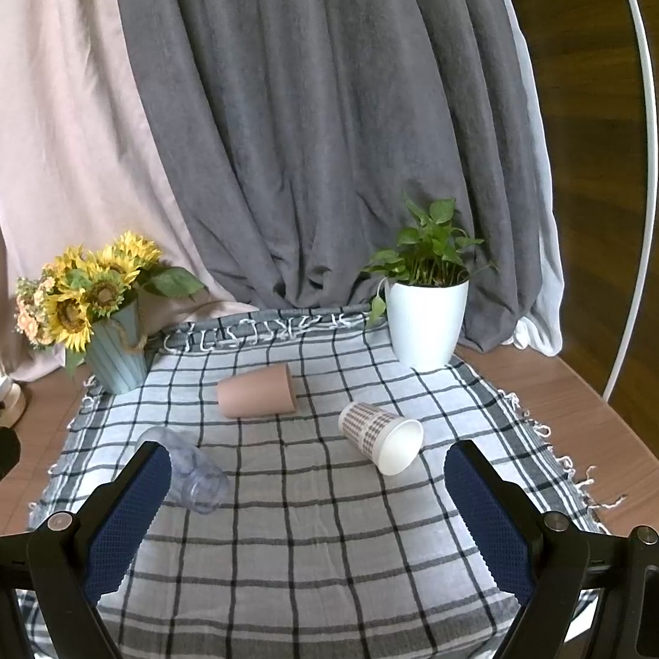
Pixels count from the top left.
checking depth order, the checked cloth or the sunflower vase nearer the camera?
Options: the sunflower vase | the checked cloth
the checked cloth

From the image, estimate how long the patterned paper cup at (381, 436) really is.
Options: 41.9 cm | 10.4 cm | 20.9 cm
10.4 cm

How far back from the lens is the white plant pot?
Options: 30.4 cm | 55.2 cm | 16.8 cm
55.2 cm

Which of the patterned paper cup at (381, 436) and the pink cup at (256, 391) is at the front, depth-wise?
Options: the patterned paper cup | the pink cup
the patterned paper cup

